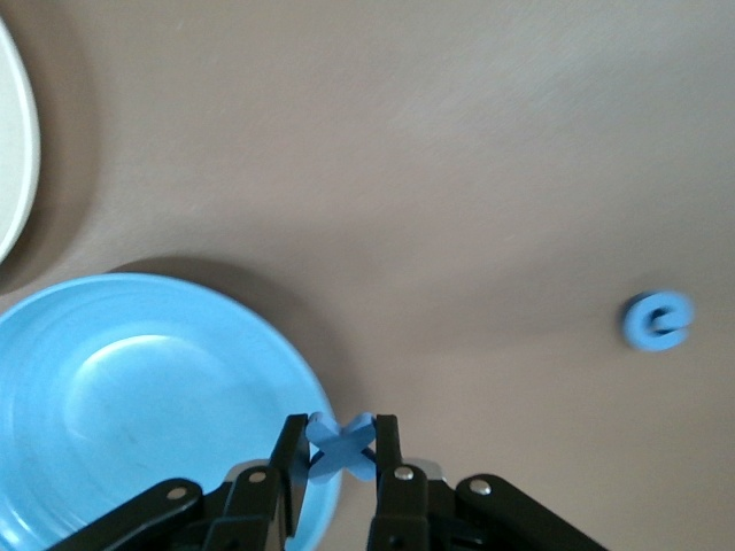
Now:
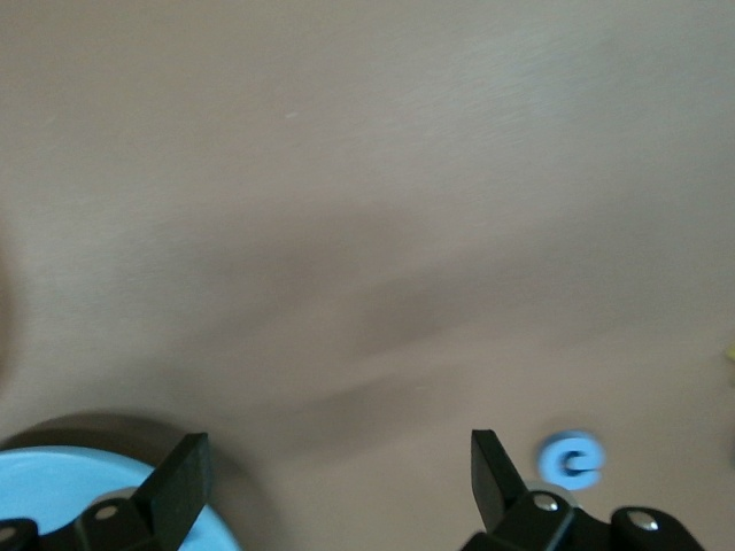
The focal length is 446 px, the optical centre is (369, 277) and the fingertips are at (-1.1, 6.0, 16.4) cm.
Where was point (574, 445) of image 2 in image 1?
[659, 304]
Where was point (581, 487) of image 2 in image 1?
[666, 347]
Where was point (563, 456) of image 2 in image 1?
[649, 315]
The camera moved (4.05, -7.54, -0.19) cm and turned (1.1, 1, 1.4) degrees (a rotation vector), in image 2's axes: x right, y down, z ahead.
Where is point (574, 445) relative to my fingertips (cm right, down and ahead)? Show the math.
Match in image 1: (659, 304)
Lens distortion: small
With the camera's turn undone = (659, 304) rotated by (-1.1, -1, -1.4) degrees = (649, 305)
Disparity in y = 305 - 445 = -140 px
Pixels from centre = 305 - 277 = 28 px
Depth = (focal length * move down - pixels from centre * move ahead) / disparity = (446 * (-7.54) - 28 * (-0.19)) / (-140) = (-3362.84 - (-5.32)) / (-140) = -3357.52 / (-140) = 24.0 cm
Right of the camera ~ 11.1 cm
Down from the camera ~ 9.1 cm
Offset = (right, down, depth) - fingertips = (11.1, 9.1, 24.0) - (-1.1, 6.0, 16.4) = (12.2, 3.1, 7.6) cm
Would the fingertips close on that exact spot? no
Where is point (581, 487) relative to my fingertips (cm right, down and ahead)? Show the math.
Match in image 1: (666, 347)
Lens distortion: small
With the camera's turn undone = (666, 347) rotated by (-1.1, -1, -1.4) degrees = (657, 348)
Disparity in y = 348 - 487 = -139 px
Pixels from centre = 348 - 277 = 71 px
Depth = (focal length * move down - pixels from centre * move ahead) / disparity = (446 * (-7.54) - 71 * (-0.19)) / (-139) = (-3362.84 - (-13.49)) / (-139) = -3349.35 / (-139) = 24.1 cm
Right of the camera ~ 11.6 cm
Down from the camera ~ 11.5 cm
Offset = (right, down, depth) - fingertips = (11.6, 11.5, 24.1) - (-1.1, 6.0, 16.4) = (12.7, 5.5, 7.7) cm
Would the fingertips close on that exact spot? no
